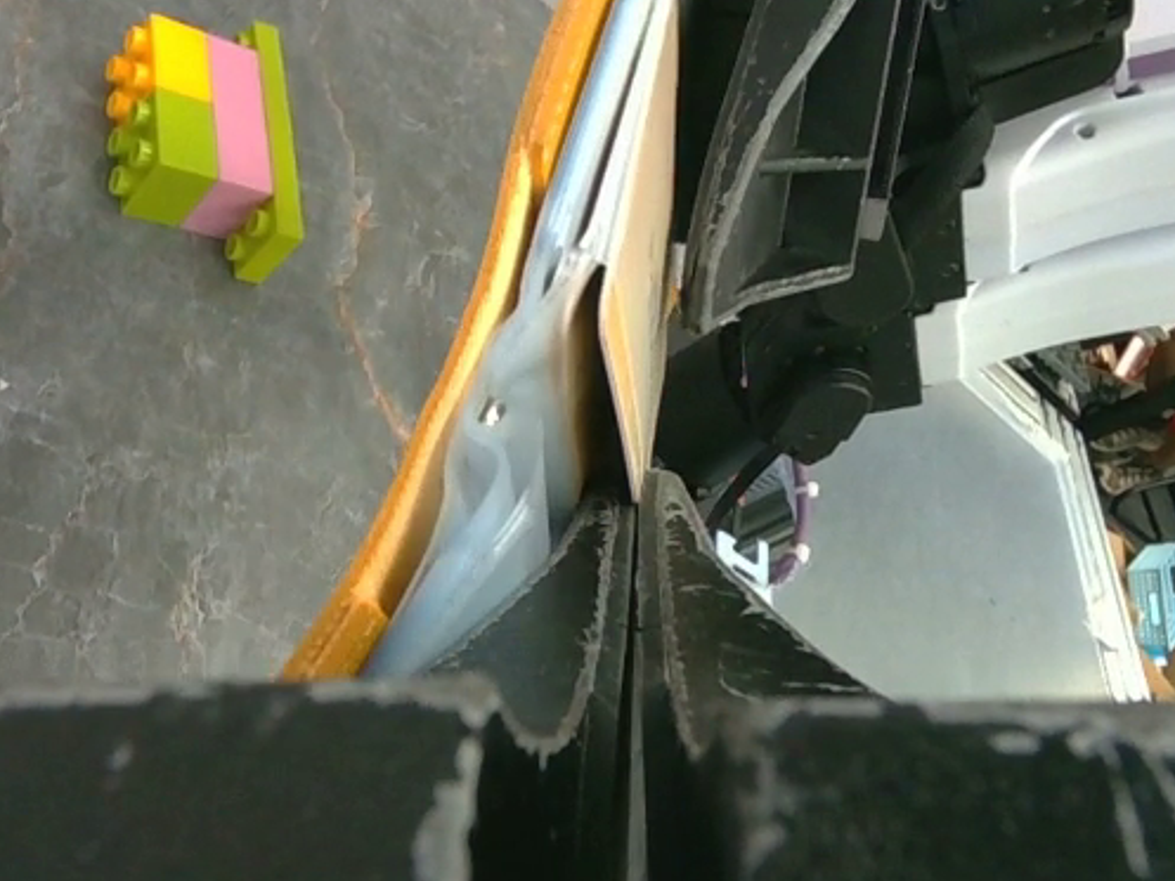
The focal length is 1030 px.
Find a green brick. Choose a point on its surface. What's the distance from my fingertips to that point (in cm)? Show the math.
Where the fingertips would meet: pixel (636, 492), depth ≈ 14.9 cm
Green brick: pixel (164, 142), depth ≈ 32.4 cm
Ahead = object depth − fingertip depth = 32.4 − 14.9 = 17.5 cm
Right of the fingertips ≈ -15.3 cm
Down from the fingertips ≈ -8.9 cm
Straight-line distance = √(ahead² + right² + down²) = √(17.5² + (-15.3)² + (-8.9)²) = 24.9 cm
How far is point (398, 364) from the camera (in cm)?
39.6
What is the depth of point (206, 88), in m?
0.346
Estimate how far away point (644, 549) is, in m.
0.109
